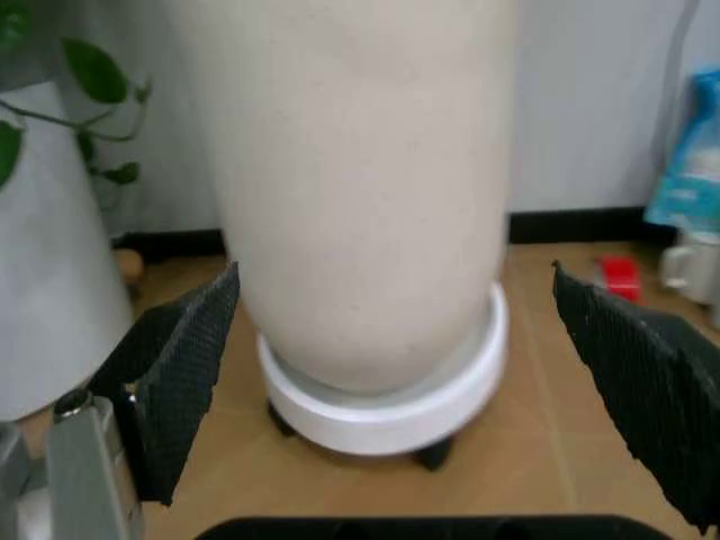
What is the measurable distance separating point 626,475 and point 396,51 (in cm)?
48.0

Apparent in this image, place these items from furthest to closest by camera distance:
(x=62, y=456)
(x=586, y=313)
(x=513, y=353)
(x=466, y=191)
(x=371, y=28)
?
(x=513, y=353)
(x=466, y=191)
(x=371, y=28)
(x=586, y=313)
(x=62, y=456)

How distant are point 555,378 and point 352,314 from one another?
388 mm

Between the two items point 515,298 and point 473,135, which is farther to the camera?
point 515,298

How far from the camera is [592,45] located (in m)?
0.697

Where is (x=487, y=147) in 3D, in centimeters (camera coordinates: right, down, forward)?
(13.0, -9.2, 36.0)

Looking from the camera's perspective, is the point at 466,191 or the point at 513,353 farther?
the point at 513,353

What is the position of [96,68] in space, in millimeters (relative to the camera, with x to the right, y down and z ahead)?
(-376, -220, 518)

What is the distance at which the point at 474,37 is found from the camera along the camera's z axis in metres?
0.310

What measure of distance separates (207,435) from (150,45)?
28.17 inches

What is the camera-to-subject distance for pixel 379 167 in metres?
0.322

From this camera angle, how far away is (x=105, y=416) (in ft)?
0.215

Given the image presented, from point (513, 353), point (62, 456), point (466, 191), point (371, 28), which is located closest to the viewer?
point (62, 456)

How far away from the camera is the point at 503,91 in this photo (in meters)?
0.355

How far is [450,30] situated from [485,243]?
17.5 centimetres

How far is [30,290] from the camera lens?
638mm

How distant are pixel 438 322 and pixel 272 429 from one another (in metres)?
0.330

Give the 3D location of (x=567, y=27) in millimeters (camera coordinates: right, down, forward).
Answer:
(407, -353, 692)

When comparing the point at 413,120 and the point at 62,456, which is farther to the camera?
the point at 413,120

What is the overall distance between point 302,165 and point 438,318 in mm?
190

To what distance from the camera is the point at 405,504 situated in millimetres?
470

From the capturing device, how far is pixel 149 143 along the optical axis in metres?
0.967

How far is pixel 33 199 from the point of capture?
631mm
